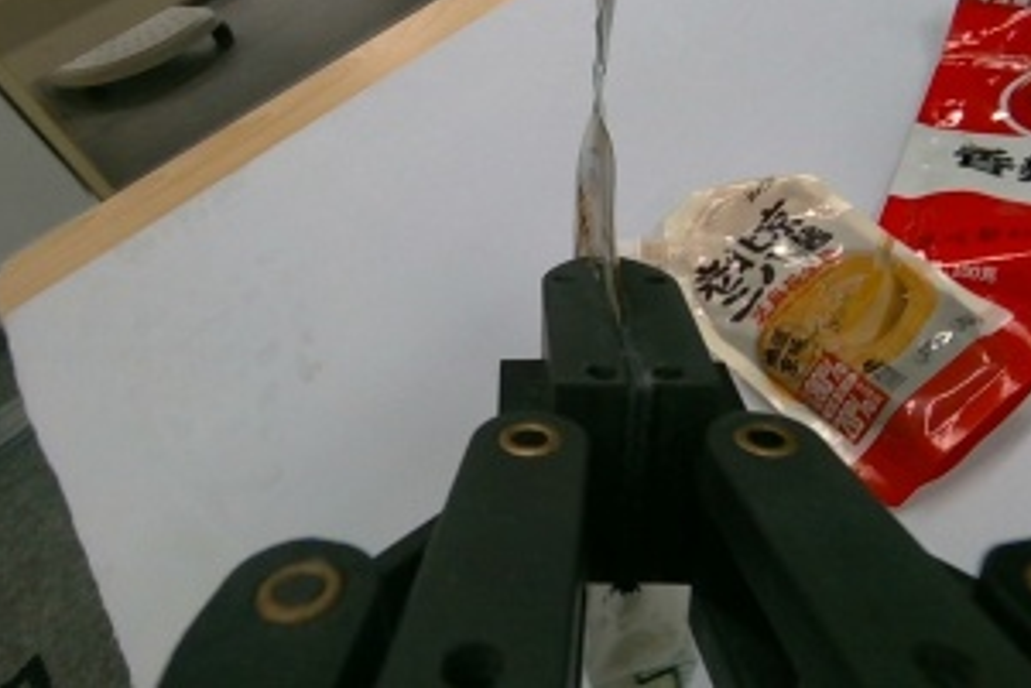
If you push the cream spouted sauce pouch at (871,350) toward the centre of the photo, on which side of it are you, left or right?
right
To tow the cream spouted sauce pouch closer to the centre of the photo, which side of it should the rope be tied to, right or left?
left
